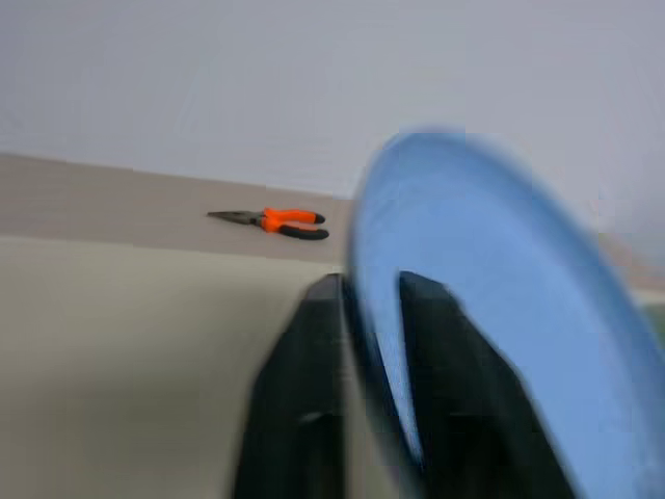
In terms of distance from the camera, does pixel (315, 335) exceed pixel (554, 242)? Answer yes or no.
no
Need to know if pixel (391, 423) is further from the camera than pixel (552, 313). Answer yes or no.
no
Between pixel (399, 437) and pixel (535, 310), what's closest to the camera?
pixel (399, 437)
